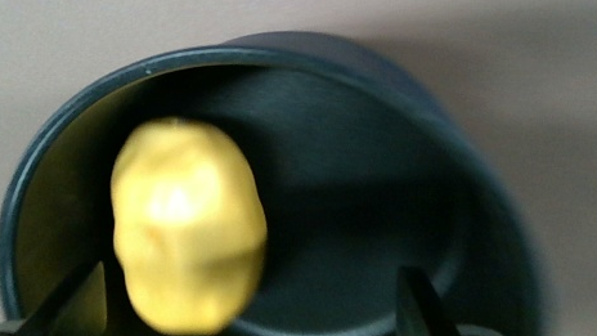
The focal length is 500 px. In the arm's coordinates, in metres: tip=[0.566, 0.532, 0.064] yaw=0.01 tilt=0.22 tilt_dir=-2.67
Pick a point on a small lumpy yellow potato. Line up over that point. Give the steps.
Small lumpy yellow potato: pixel (191, 227)
Where the gripper would land: (274, 233)
Error right in the image ≈ -0.025 m
Error up in the image ≈ 0.011 m
Image right, in the arm's axes = (cos(yaw), sin(yaw)) = (cos(0.01), sin(0.01)) = (1.000, 0.010)
Image up, in the arm's axes = (-sin(yaw), cos(yaw)) = (-0.010, 1.000)
Move = error right * image right + error up * image up = -0.025 * (1.000, 0.010) + 0.011 * (-0.010, 1.000) = (-0.025, 0.011) m
Goal = tip + move = (0.566, 0.532) + (-0.025, 0.011) = (0.541, 0.543) m
Length of the move = sqrt((-0.025)^2 + 0.011^2) = 0.027 m
Lined up already (within 0.02 m)? 0.027 >= 0.02, so no
